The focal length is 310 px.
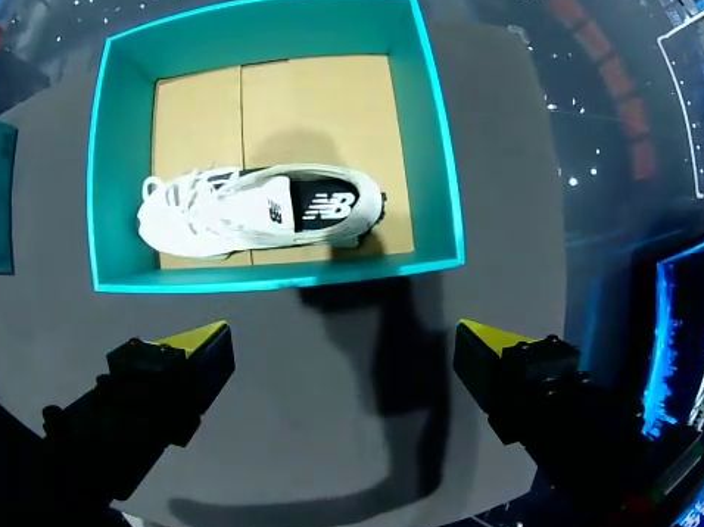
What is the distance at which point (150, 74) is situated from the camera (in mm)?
320

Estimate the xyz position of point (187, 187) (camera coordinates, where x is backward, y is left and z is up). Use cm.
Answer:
(-30.0, 18.0, 7.8)

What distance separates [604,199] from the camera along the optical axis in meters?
0.444

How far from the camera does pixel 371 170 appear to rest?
1.284 feet

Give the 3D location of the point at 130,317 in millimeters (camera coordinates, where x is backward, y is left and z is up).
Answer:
(-383, 331, -95)

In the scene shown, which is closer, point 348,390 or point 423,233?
point 423,233

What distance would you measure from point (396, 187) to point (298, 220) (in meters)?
0.139

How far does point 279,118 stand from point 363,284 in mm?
247

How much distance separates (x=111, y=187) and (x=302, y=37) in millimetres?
296

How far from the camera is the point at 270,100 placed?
0.368 meters

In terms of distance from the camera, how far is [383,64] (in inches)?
14.70

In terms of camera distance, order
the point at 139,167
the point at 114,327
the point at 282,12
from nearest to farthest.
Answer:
the point at 282,12, the point at 139,167, the point at 114,327

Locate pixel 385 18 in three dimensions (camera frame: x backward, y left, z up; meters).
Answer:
(-0.284, -0.042, 0.285)

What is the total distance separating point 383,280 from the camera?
1.347 ft

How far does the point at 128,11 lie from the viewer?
32.0 centimetres

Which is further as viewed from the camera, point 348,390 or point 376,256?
point 348,390

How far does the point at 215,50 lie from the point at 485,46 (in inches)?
16.68

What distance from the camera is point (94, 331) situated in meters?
0.379

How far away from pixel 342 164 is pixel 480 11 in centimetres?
39.9

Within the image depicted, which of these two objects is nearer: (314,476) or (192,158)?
(192,158)

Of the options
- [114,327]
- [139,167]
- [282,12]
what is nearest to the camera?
[282,12]

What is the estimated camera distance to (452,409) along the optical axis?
44.2 centimetres

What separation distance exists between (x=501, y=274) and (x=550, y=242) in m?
0.110
